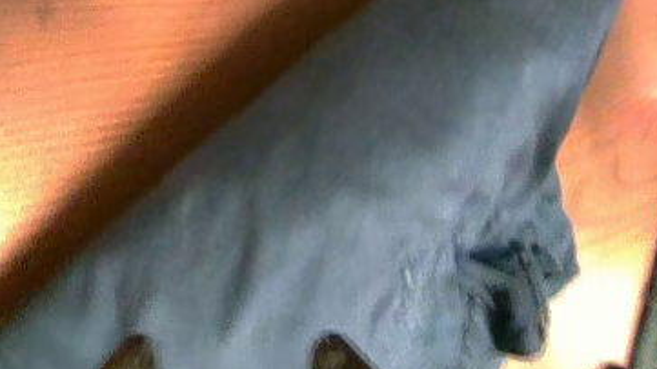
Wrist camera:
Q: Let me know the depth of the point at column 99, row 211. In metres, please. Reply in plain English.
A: About 0.174 meters.
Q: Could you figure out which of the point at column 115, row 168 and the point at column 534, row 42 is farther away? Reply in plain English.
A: The point at column 534, row 42 is deeper.
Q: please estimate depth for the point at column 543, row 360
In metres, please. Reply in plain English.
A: Roughly 0.489 meters from the viewpoint.
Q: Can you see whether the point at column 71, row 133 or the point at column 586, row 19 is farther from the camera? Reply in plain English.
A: The point at column 586, row 19 is further.
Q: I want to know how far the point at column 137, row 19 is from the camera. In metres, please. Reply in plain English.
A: It's roughly 0.170 meters from the lens.
